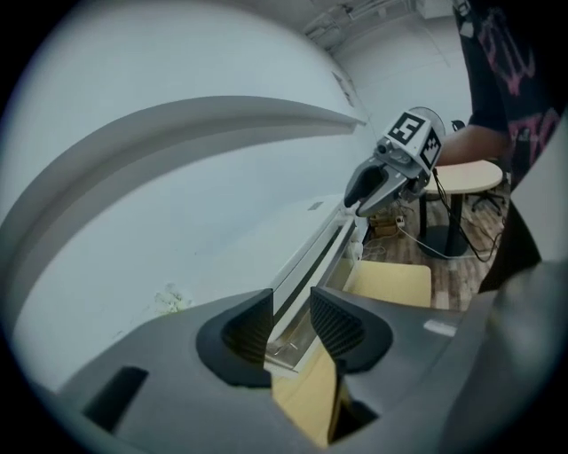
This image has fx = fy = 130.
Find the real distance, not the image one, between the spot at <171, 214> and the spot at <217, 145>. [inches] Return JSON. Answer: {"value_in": 12.9}
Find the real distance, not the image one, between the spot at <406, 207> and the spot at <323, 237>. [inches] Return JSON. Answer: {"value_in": 92.6}
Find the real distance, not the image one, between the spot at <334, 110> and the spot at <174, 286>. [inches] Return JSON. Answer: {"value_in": 60.0}
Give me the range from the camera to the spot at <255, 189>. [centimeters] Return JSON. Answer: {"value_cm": 59.2}
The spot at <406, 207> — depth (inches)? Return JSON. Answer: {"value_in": 67.9}
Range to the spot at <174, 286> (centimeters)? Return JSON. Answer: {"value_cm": 35.8}
